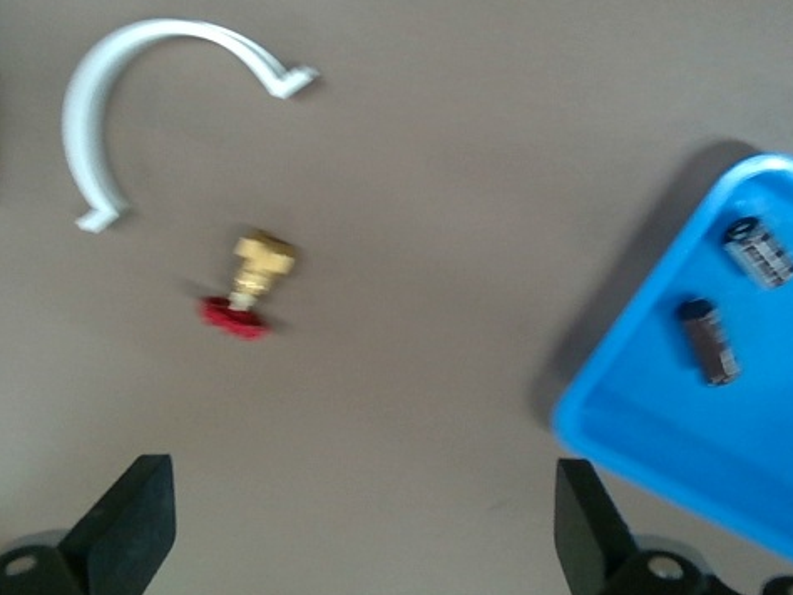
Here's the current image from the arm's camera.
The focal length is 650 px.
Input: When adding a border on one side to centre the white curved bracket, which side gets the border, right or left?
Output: left
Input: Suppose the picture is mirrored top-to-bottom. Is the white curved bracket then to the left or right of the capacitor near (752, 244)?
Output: left
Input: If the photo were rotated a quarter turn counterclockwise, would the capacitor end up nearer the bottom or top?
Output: top
